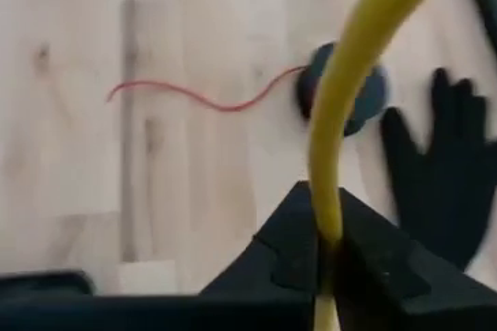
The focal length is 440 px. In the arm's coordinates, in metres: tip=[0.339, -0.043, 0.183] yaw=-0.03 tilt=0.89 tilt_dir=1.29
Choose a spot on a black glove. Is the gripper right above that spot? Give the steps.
Black glove: at (444, 177)
Going straight down, the gripper lands at: (208, 299)
Error right in the image ≈ 0.177 m
Error up in the image ≈ 0.095 m
Image right, in the arm's axes = (cos(yaw), sin(yaw)) = (cos(-0.03), sin(-0.03)) = (1.000, -0.030)
Image up, in the arm's axes = (-sin(yaw), cos(yaw)) = (0.030, 1.000)
Move = error right * image right + error up * image up = 0.177 * (1.000, -0.030) + 0.095 * (0.030, 1.000) = (0.180, 0.090) m
Target = tip + move = (0.339, -0.043) + (0.180, 0.090) = (0.519, 0.047) m
Distance to move = sqrt(0.180^2 + 0.090^2) = 0.201 m
Lined up (within 0.02 m)? 0.201 >= 0.02, so no
